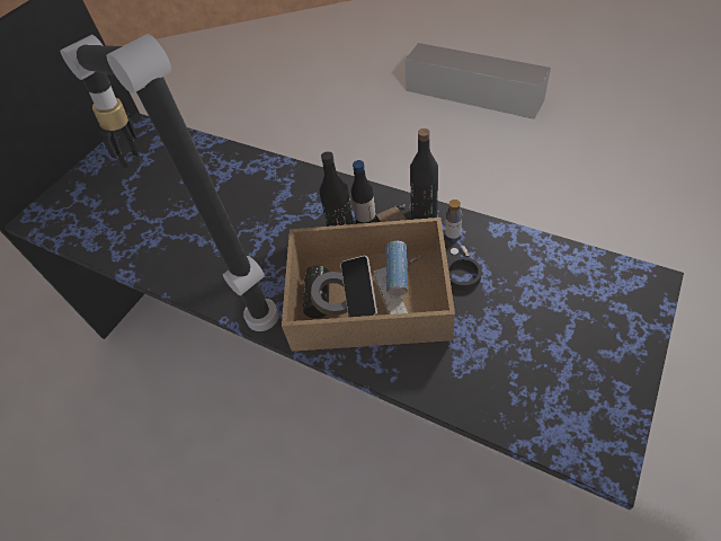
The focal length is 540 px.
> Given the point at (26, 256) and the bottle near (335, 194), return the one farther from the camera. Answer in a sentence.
The farther one is the point at (26, 256).
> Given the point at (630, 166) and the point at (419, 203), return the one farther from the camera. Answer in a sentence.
The farther one is the point at (630, 166).
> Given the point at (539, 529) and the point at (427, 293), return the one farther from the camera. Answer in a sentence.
The farther one is the point at (539, 529).
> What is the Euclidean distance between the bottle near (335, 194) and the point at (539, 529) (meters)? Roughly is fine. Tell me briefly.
About 1.2 m, straight-line.
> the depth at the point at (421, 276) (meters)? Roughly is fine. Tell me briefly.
Around 1.4 m.
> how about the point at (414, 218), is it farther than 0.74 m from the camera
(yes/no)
Yes
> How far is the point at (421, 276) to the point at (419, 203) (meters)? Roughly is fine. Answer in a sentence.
My estimate is 0.2 m.
